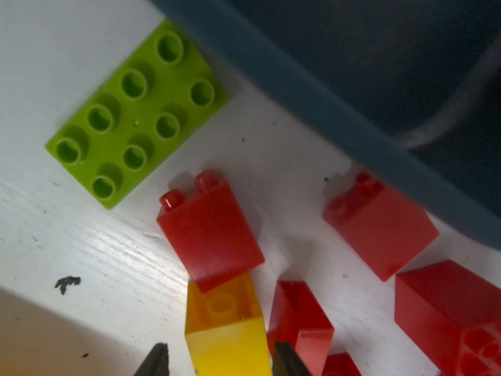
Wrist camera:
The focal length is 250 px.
**Question:** how far ahead along the gripper direction is the lime green brick seen at (164, 91)
[a] 5.1 centimetres
[b] 2.6 centimetres
[c] 1.8 centimetres
[d] 3.6 centimetres
**Answer:** d

**Question:** Which way to the lime green brick seen at (164, 91) from the tool tip, left or right?
[a] right
[b] left
**Answer:** b

**Question:** In 3D, how far are the fingertips from the yellow brick seen at (226, 338)? Give it in cm.
**Answer:** 0.6 centimetres

